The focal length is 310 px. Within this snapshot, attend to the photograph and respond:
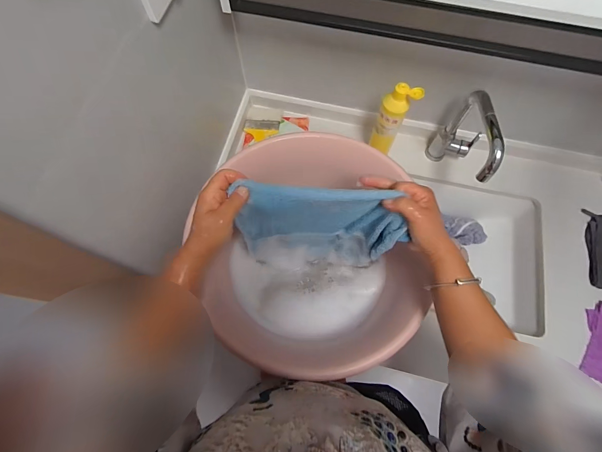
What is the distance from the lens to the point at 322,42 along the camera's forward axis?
0.779m

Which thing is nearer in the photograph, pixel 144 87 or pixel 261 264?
pixel 144 87

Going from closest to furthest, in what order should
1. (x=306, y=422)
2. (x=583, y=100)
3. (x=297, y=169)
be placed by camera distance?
(x=306, y=422), (x=297, y=169), (x=583, y=100)

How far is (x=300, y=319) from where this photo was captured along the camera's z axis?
2.091ft

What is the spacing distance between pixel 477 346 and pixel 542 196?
0.570m

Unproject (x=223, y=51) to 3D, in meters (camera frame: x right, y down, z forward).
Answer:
(-0.162, -0.365, 0.659)

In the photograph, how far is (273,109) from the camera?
0.865 meters

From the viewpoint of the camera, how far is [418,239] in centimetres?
41.3

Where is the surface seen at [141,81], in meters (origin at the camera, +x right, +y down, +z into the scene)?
(-0.219, -0.199, 0.432)

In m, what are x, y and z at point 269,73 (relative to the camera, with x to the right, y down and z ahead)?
(-0.083, -0.399, 0.820)

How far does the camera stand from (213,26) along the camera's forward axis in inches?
23.08

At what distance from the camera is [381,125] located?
672 mm

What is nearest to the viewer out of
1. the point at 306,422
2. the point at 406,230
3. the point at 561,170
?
the point at 306,422

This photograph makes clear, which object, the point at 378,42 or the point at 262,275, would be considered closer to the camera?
the point at 262,275

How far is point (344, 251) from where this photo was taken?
0.642 meters

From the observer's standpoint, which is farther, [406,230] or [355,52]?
[355,52]

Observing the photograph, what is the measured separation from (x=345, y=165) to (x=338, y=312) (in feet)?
0.977

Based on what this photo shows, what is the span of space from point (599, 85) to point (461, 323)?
69.2cm

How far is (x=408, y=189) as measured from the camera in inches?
16.71

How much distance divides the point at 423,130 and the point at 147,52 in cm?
64.6

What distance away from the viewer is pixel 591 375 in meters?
0.619

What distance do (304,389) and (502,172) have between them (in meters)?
0.720

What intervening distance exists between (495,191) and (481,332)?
0.562 metres
